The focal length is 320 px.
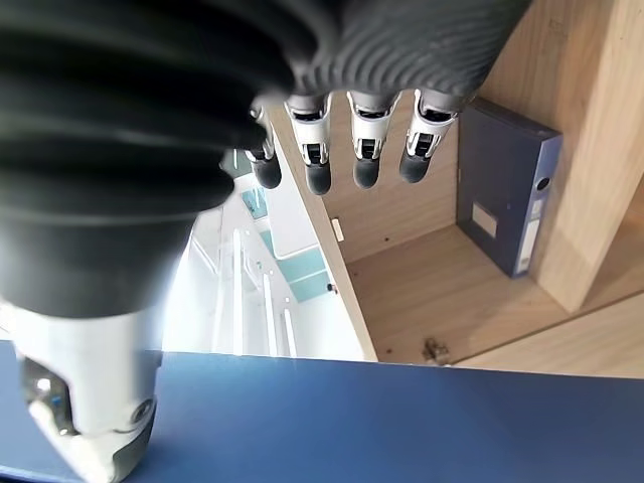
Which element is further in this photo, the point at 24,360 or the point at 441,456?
the point at 441,456

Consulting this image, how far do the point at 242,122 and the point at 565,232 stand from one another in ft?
2.03

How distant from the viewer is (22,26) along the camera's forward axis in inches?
1.60

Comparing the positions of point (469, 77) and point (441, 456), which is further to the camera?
point (441, 456)

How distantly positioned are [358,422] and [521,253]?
24.23 inches

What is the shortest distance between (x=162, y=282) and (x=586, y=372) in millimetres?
687

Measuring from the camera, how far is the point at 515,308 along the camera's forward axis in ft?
1.94

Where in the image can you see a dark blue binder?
[502,196]

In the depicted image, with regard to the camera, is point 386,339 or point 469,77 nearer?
point 469,77

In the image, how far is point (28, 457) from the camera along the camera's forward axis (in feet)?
0.36

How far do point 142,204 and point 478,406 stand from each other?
0.13 meters

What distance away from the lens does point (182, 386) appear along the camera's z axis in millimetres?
131

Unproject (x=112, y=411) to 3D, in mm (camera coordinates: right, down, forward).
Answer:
(-47, 37, 78)

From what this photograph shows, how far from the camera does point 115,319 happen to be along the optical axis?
6.3cm

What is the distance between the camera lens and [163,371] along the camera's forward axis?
0.458ft

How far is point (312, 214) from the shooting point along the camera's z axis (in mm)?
281

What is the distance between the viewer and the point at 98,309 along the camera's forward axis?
6.1 cm

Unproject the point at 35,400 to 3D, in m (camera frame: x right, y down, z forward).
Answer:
(-0.065, 0.035, 0.077)
